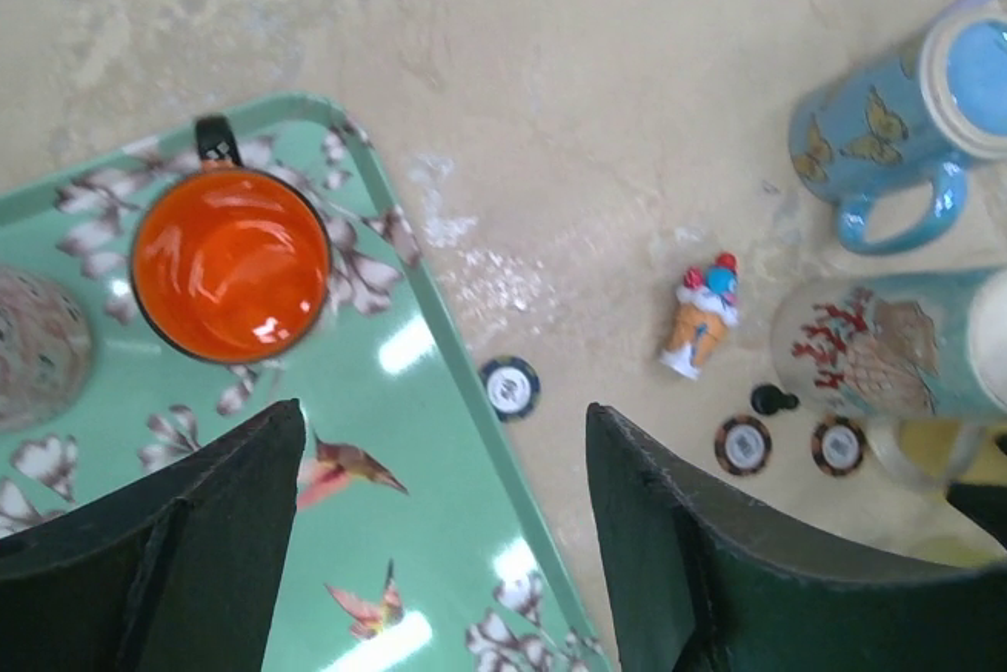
Set the gripper width for the upright orange mug located at 229,262: how wide is it?
1) 6 cm 2) 9 cm
2
Estimate the camera's range to the coral-patterned mug located at 924,337.
1) 32 cm 2) 59 cm 3) 107 cm 4) 18 cm
1
Is it the green tray or the upright orange mug located at 229,262 that's farther from the camera?
1) the upright orange mug 2) the green tray
2
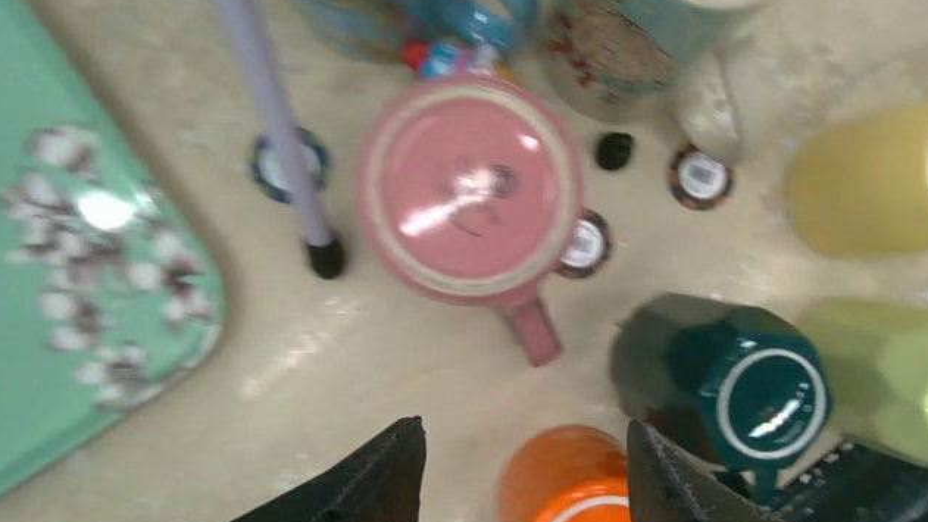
Set the gripper width for the pink mug: how wide is it?
1) 12 cm 2) 8 cm
2
Estimate the camera's range to the pink mug.
1) 32 cm 2) 23 cm
2
